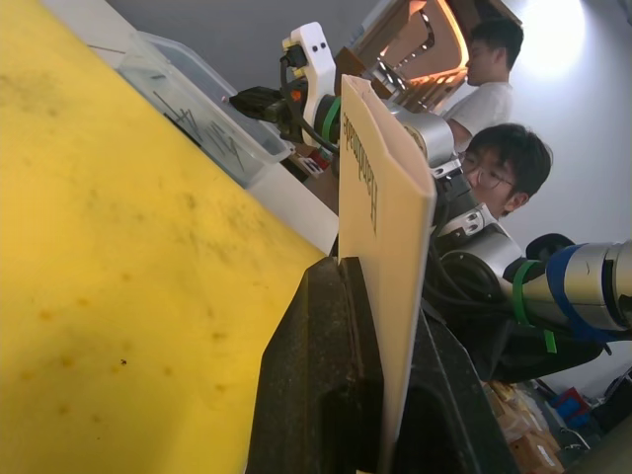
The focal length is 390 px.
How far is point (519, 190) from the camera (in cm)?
88.5
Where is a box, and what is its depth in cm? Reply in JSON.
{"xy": [163, 69], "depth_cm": 42.6}
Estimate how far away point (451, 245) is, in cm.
37.9
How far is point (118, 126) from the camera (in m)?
0.323
